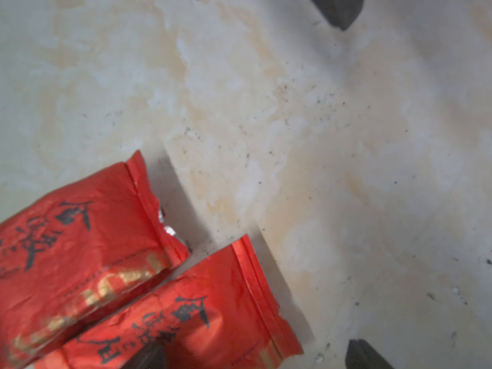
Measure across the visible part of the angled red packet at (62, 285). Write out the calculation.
True size ≈ 5.1 cm
Edge pixels: (18, 213), (88, 326)
Apparent size = sqrt((88 - 18)^2 + (326 - 213)^2) = 133 px
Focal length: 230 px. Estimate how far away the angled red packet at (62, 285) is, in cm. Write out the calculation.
Depth = focal length * true size / apparent size = 230 * 5.1 / 133 = 8.8 cm
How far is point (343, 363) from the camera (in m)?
0.111
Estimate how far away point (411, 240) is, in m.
0.122
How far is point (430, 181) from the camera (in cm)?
12.8
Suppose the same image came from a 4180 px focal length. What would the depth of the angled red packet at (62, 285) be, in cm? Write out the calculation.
Depth = focal length * true size / apparent size = 4180 * 5.1 / 133 = 160.3 cm
